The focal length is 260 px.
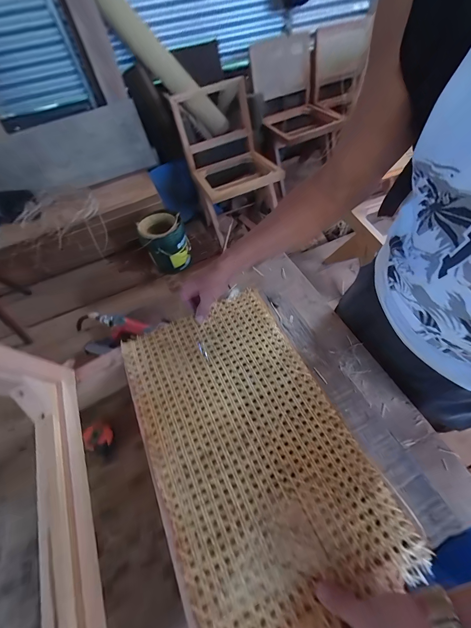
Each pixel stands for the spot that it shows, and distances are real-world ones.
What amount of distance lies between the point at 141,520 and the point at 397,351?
1.987 ft

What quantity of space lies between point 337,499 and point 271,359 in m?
0.226

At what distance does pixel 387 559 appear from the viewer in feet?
1.059

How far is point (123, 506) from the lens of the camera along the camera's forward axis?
475 millimetres

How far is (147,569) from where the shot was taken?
1.428ft

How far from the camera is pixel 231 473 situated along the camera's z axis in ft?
1.239

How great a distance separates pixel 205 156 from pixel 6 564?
196.2 centimetres

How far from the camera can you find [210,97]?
1.674m

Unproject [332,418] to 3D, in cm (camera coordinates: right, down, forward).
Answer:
(15.7, 17.1, 41.8)

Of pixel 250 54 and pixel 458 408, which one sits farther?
pixel 250 54

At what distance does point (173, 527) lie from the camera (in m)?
0.350

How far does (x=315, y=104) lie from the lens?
7.184 feet

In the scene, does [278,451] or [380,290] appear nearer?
[278,451]

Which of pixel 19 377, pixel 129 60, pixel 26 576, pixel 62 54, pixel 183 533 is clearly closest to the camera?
pixel 183 533

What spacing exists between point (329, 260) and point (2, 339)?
6.463ft

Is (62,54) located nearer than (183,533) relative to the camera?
No

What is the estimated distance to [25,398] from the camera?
0.401 metres

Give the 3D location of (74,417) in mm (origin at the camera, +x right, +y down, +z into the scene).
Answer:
(-289, 185, 460)

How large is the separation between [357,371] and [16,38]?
68.63 inches

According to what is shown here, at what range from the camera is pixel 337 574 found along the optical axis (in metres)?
0.322

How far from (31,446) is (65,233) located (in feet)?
4.268

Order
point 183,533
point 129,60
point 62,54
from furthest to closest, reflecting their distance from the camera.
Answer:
point 129,60, point 62,54, point 183,533

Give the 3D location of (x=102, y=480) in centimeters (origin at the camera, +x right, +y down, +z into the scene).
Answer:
(-25.6, 32.0, 49.5)
